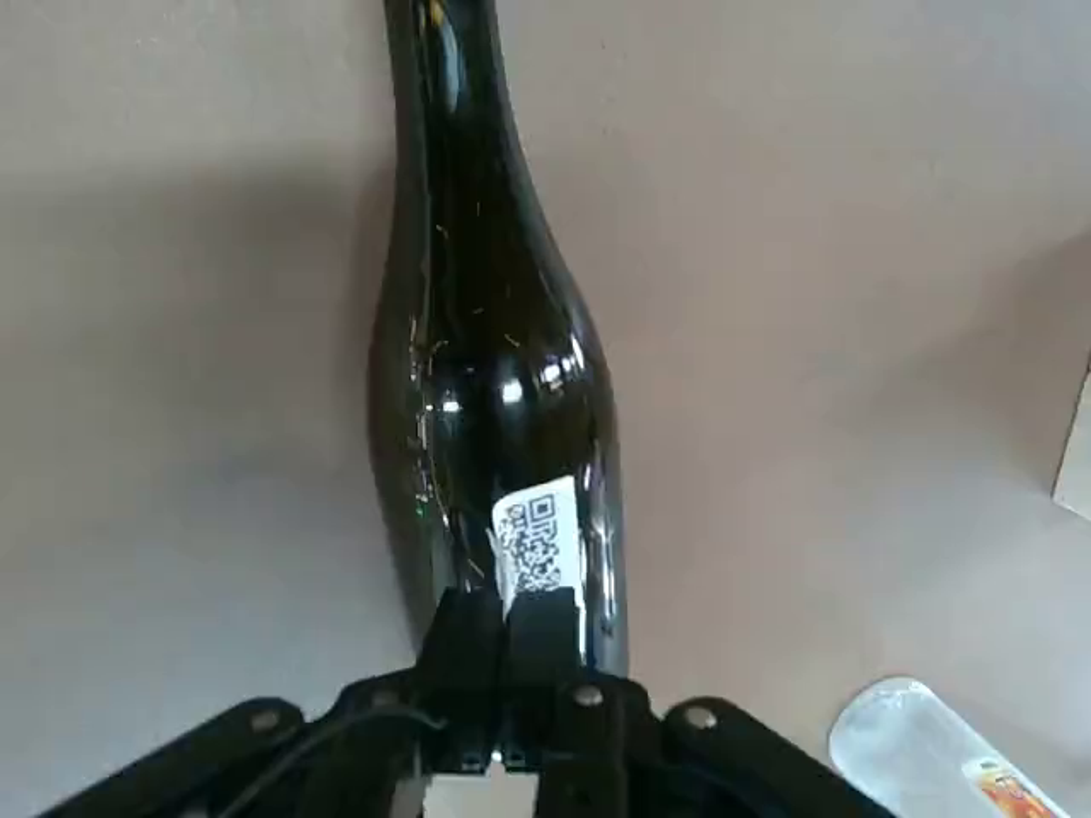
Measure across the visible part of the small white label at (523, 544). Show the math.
Physical size ≈ 2.7 cm
Opposite edges: (493, 547), (578, 539)
Size in pixels = sqrt((578 - 493)^2 + (547 - 539)^2) = 85 px
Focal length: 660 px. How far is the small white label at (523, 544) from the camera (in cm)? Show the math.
Distance from the camera = focal length * physical size / size in pixels = 660 * 2.7 / 85 = 21.0 cm
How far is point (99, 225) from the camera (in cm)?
20.0
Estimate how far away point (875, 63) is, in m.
0.271
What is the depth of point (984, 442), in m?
0.401
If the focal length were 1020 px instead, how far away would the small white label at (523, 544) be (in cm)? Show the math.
Distance from the camera = focal length * physical size / size in pixels = 1020 * 2.7 / 85 = 32.4 cm
